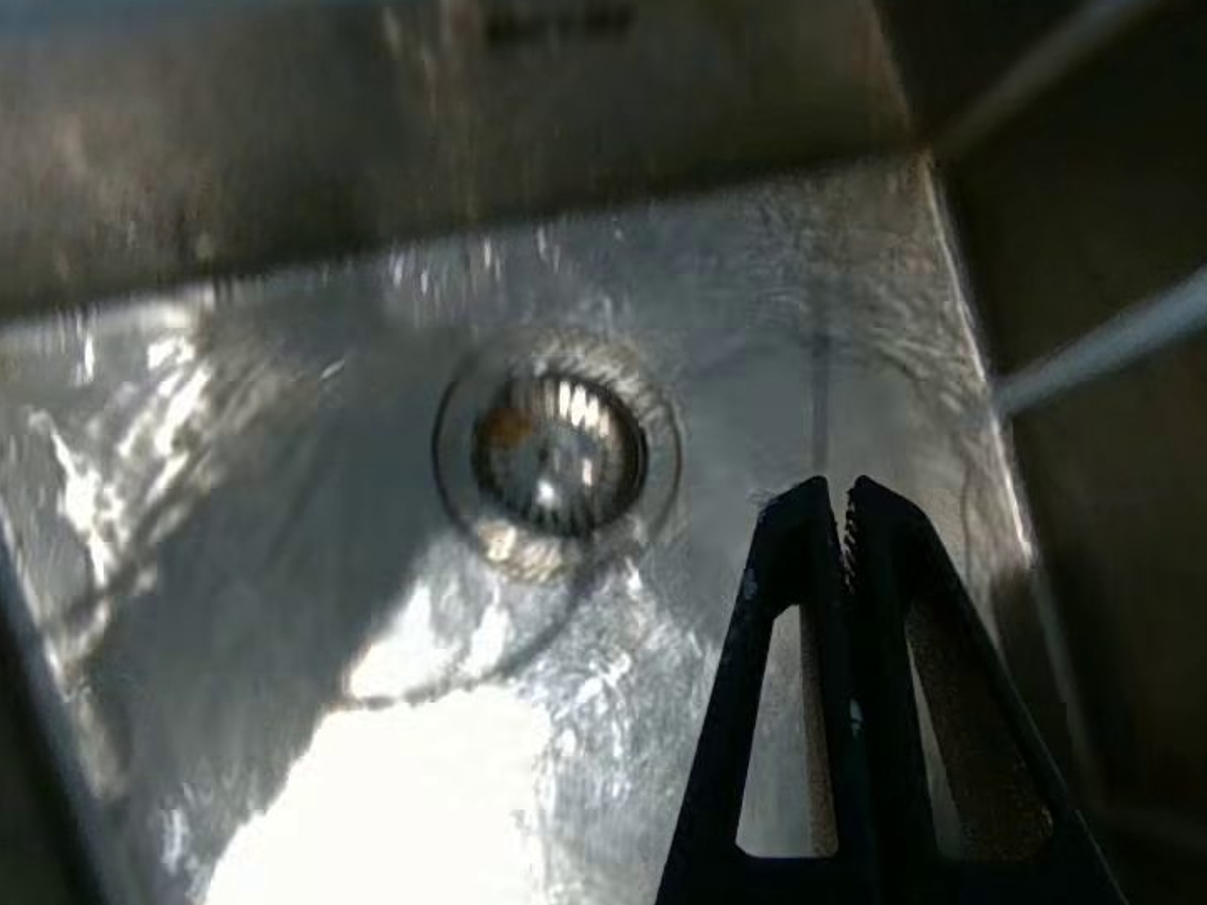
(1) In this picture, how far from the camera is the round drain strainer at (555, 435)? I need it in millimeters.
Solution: Roughly 522 mm from the viewpoint.
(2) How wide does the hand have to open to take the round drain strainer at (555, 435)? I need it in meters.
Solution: Around 0.116 m across.
